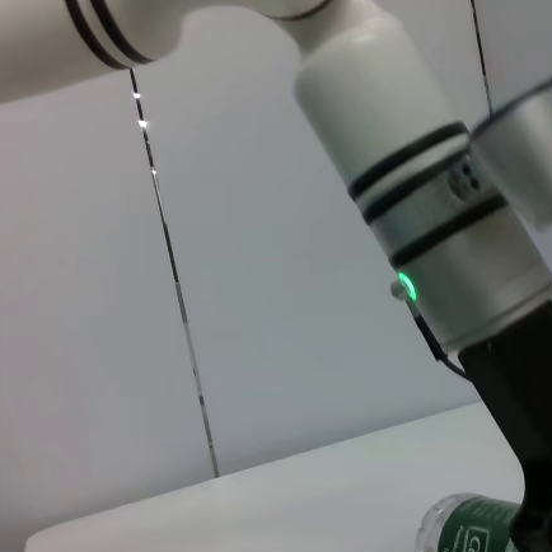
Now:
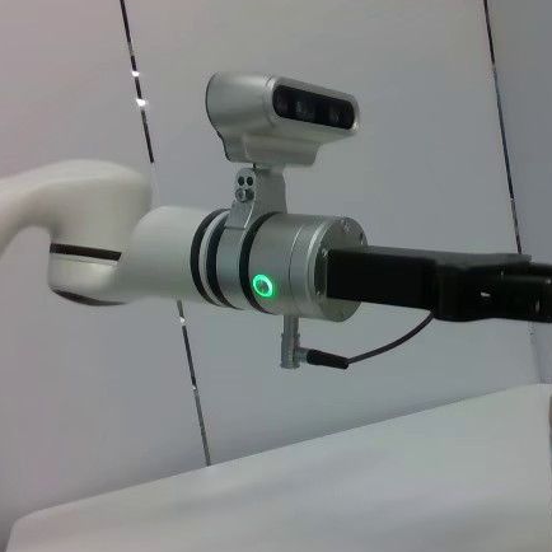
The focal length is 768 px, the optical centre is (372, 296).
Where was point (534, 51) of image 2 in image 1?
[523, 61]
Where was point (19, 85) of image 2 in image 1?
[22, 109]
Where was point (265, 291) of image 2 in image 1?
moved
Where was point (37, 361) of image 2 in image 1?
[46, 379]
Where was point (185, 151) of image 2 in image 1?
[185, 168]
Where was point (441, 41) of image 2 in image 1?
[432, 54]
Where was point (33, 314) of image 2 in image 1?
[41, 333]
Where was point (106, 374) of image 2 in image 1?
[113, 389]
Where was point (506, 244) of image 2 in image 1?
hidden
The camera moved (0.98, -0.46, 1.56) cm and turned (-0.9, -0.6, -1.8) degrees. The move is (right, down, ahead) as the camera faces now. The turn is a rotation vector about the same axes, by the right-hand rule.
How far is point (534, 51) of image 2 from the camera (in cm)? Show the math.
Same point in image 1: (523, 61)
Lens distortion: small
Without the rotation = (523, 61) rotated by (0.9, 0.6, 1.8) degrees = (540, 52)
Disparity in x = 540 - 534 = 6 px, too small to triangulate
Estimated depth ≈ 84.6 cm
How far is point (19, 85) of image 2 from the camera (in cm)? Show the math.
Same point in image 1: (22, 109)
Lens distortion: small
Without the rotation = (22, 109) rotated by (0.9, 0.6, 1.8) degrees = (36, 86)
Disparity in x = 36 - 19 = 17 px
Pixels from centre = 36 - 372 = -336 px
Depth = (focal length · move right - pixels from centre · move ahead) / disparity = (768 · 0.98 - (-336) · 1.56) / 17 = (752.64 - (-524.16)) / 17 = 1276.8 / 17 = 75.1 cm
